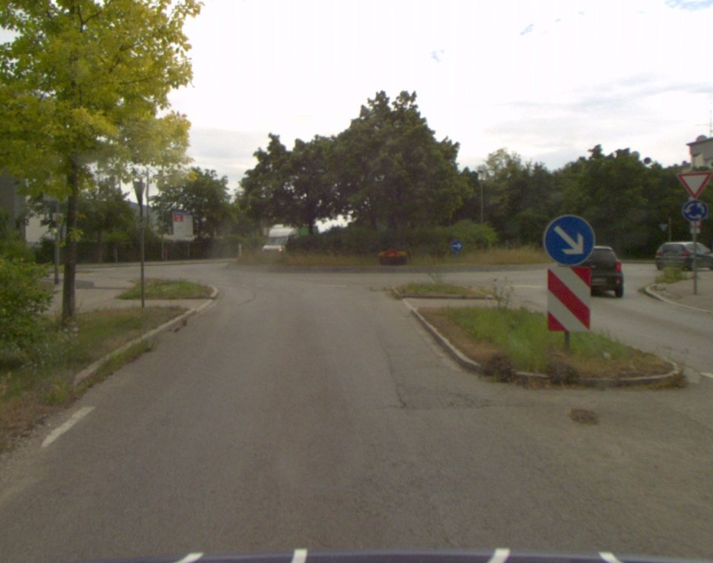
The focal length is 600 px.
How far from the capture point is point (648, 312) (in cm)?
1344

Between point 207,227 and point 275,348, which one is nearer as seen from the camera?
point 275,348

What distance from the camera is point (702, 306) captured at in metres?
14.6

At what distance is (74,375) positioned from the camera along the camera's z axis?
6.91 metres

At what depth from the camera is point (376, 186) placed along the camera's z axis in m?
36.6

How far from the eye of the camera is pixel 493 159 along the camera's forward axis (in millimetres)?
60283

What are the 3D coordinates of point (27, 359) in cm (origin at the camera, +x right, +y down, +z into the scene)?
(-373, 87, 644)

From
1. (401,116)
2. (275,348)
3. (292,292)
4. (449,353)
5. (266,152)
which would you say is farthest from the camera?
(266,152)

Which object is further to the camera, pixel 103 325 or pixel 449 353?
pixel 103 325

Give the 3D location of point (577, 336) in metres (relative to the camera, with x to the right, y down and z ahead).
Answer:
(2.51, 0.61, 7.19)

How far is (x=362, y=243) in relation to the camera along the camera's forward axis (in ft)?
108

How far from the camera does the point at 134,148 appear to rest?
907 centimetres

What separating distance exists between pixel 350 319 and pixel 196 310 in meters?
4.34

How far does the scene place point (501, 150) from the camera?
60459 mm

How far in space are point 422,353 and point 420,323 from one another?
11.0 ft

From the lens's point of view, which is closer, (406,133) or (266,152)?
(406,133)

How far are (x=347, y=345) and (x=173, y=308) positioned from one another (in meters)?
7.30

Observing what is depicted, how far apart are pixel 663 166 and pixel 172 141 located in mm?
50691

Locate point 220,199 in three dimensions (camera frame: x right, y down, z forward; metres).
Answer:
(-12.90, -7.69, 54.48)

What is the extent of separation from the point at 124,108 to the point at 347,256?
23.2 meters

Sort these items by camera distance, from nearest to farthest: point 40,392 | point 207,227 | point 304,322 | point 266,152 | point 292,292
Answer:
1. point 40,392
2. point 304,322
3. point 292,292
4. point 266,152
5. point 207,227

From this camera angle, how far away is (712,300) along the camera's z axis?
50.7 feet

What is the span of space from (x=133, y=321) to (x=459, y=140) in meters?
24.8
